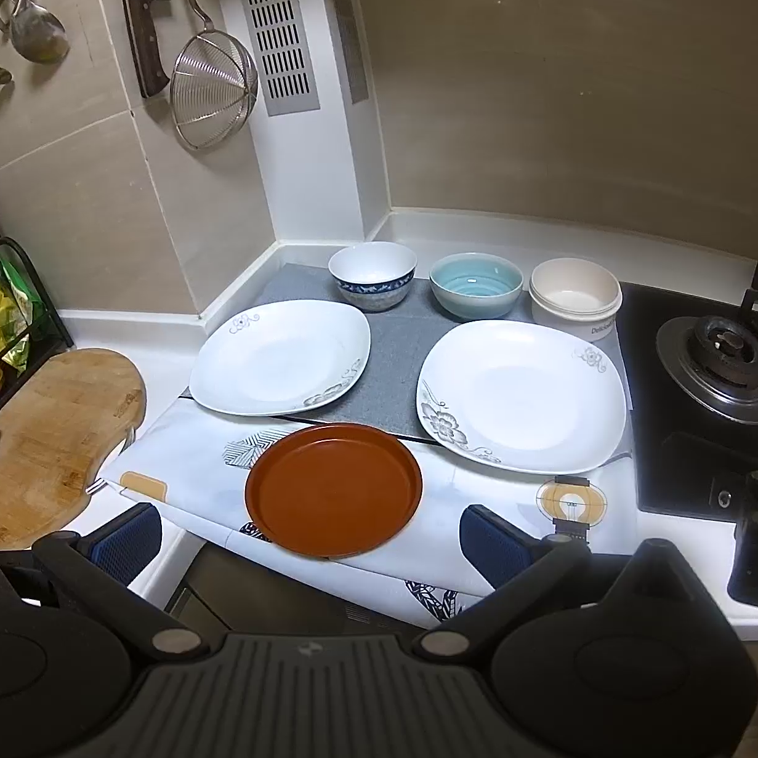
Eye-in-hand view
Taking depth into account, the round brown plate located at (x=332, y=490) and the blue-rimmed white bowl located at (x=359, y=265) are 363mm apart.
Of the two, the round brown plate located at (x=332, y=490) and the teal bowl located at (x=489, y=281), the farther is the teal bowl.
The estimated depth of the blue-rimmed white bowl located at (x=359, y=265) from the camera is 639mm.
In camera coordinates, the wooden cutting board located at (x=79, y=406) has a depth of 555mm.
